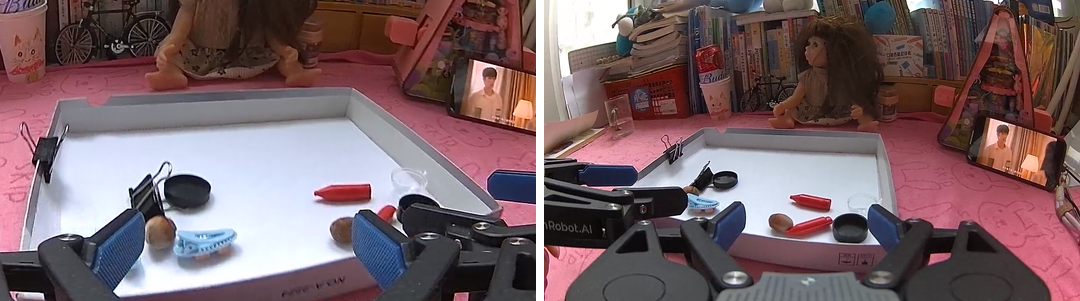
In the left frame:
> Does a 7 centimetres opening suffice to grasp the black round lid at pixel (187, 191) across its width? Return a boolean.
true
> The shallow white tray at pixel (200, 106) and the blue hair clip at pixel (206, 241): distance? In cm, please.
approx. 17.5 centimetres
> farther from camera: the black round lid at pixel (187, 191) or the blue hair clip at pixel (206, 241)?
the black round lid
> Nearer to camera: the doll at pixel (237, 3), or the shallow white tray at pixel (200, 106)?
the shallow white tray
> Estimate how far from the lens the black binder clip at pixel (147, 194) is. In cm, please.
approx. 26.0 centimetres
